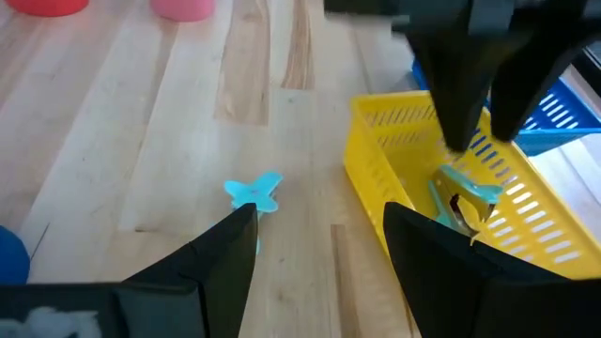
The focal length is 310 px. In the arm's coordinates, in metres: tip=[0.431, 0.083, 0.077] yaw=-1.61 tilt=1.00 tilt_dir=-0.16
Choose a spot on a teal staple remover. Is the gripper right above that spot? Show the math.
Teal staple remover: at (465, 192)
Where the gripper would land: (290, 286)
Gap right in the picture ~ 0.119 m
Gap up in the picture ~ 0.063 m
Picture right, in the arm's axes = (cos(yaw), sin(yaw)) = (cos(-1.61), sin(-1.61)) = (-0.039, -0.999)
Picture up, in the arm's axes = (-sin(yaw), cos(yaw)) = (0.999, -0.039)
Move = gap right * picture right + gap up * picture up = 0.119 * (-0.039, -0.999) + 0.063 * (0.999, -0.039) = (0.058, -0.121) m
Target = tip + move = (0.431, 0.083) + (0.058, -0.121) = (0.489, -0.038) m
Length of the move = sqrt(0.058**2 + (-0.121)**2) = 0.134 m
Lined up (within 0.02 m)? 0.134 >= 0.02, so no
